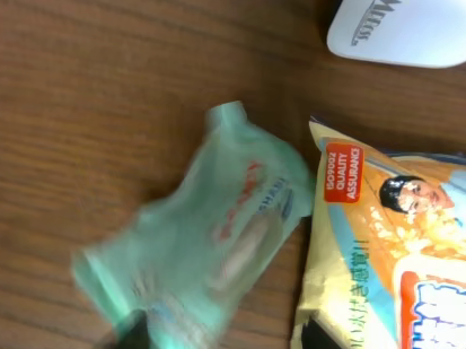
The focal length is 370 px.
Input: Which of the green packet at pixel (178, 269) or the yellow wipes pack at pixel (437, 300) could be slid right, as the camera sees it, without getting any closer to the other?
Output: the yellow wipes pack
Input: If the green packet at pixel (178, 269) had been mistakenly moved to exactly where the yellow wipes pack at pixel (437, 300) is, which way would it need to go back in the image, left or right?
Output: left
